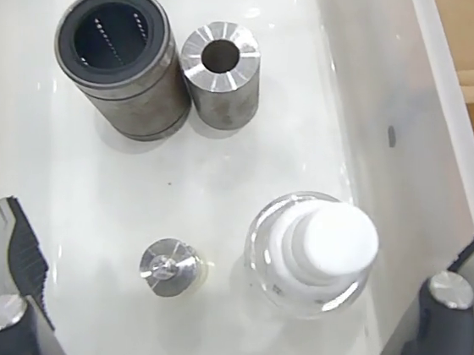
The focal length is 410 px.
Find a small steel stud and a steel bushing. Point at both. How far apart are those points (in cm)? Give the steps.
Small steel stud: pixel (169, 265), depth ≈ 17.2 cm
Steel bushing: pixel (221, 73), depth ≈ 20.9 cm
Gap across the image ≈ 9.3 cm
Depth gap = 20.9 − 17.2 = 3.7 cm
Total distance = √(gap across the image² + depth gap²) = √(9.3² + 3.7²) = 10.0 cm
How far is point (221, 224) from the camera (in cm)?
22.6
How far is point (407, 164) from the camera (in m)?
0.167
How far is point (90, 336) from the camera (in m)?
0.213
